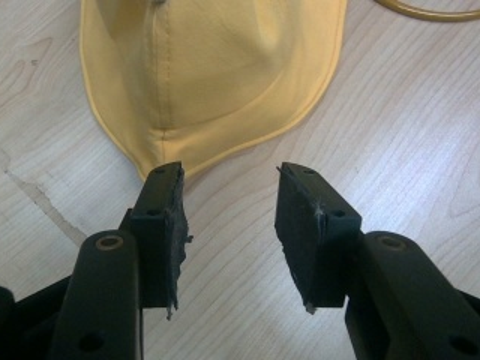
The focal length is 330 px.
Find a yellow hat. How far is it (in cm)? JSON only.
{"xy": [209, 71], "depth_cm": 14.2}
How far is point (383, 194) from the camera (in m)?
0.202
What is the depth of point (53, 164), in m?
0.220
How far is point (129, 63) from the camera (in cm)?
15.9
